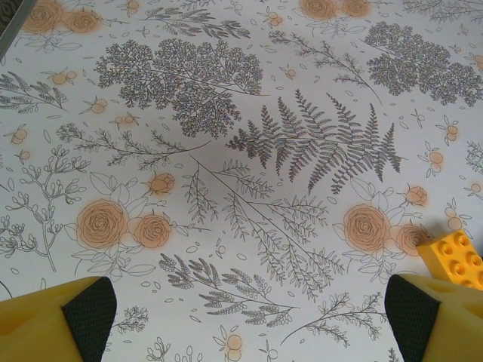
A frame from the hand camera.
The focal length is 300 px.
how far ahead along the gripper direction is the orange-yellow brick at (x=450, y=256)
About 10.6 cm.
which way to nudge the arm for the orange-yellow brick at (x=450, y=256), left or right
My answer: right.
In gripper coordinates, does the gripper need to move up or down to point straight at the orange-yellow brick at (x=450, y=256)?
Move the gripper down.
